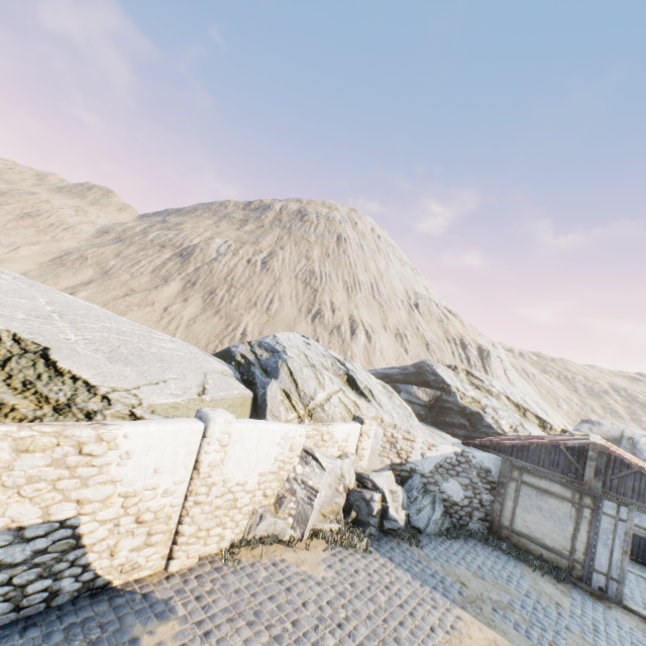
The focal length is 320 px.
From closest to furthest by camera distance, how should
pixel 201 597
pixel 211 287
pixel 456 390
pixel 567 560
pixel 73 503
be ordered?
pixel 73 503 → pixel 201 597 → pixel 567 560 → pixel 456 390 → pixel 211 287

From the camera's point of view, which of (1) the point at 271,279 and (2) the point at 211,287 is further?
(1) the point at 271,279

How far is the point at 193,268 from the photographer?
5216 cm

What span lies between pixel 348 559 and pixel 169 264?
52989mm

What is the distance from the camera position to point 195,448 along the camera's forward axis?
6.89 metres

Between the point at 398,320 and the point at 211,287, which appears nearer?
the point at 211,287

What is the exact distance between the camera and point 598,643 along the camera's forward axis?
783 centimetres

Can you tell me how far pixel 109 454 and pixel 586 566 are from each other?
14184 mm

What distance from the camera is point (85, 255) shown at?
168ft

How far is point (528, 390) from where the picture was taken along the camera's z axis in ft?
183

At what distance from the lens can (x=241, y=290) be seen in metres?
49.2

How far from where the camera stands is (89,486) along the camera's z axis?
217 inches

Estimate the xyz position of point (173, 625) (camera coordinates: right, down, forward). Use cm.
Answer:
(-256, 517, 552)

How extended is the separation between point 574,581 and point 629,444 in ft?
78.1

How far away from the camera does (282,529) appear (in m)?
8.72

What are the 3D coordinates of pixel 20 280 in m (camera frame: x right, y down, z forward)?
(-9.30, -1.32, 9.94)

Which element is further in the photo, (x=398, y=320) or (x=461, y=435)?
(x=398, y=320)

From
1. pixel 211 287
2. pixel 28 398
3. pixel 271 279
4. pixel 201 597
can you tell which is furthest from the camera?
pixel 271 279

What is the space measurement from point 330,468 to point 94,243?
68.3 meters

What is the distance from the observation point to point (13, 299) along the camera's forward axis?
29.6ft

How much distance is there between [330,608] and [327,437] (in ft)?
14.1

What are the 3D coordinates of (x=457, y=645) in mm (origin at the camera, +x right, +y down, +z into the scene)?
(2780, 6654, 6664)

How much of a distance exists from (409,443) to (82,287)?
48.0 metres
